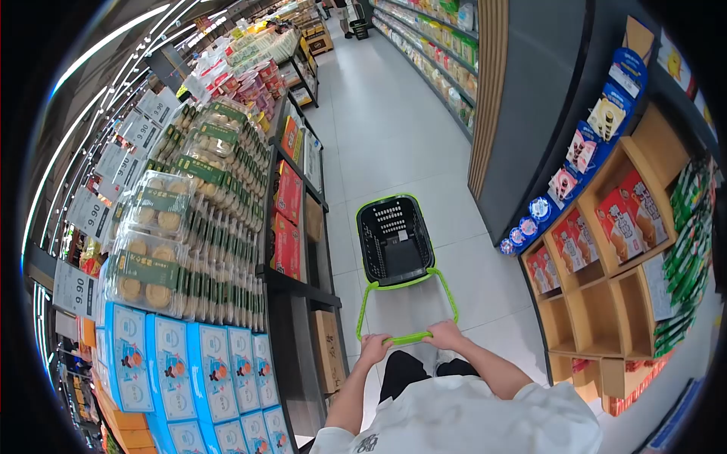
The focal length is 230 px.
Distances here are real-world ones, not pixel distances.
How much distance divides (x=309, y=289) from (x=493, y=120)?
136.5 centimetres

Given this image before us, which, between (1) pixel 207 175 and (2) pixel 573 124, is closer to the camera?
(2) pixel 573 124

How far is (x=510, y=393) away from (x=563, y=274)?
921 millimetres

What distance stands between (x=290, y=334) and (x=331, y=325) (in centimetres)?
33.5

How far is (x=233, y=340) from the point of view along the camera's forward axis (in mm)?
552

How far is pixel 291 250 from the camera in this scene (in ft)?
4.053

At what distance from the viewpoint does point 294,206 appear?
1.426m

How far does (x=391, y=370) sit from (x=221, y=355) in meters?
0.651

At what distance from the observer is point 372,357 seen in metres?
0.593

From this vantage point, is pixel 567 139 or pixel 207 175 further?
pixel 207 175

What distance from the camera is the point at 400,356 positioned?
0.921 meters

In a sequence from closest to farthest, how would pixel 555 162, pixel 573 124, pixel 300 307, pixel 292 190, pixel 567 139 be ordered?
pixel 573 124 < pixel 567 139 < pixel 555 162 < pixel 300 307 < pixel 292 190

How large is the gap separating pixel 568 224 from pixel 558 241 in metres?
0.164

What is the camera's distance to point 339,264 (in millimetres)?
1883

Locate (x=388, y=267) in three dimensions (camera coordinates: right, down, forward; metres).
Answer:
(0.078, 0.175, 1.649)

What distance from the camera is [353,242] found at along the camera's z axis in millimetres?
1901

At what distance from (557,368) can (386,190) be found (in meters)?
2.005

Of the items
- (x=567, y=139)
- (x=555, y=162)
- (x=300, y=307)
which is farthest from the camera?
(x=300, y=307)

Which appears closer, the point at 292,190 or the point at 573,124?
the point at 573,124

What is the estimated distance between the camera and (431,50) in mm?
1998

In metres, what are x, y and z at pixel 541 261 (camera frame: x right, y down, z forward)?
(1.013, 0.116, 1.169)

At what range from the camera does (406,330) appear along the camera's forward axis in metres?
1.554

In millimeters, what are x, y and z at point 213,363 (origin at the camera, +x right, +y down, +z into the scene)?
(-433, 319, 432)
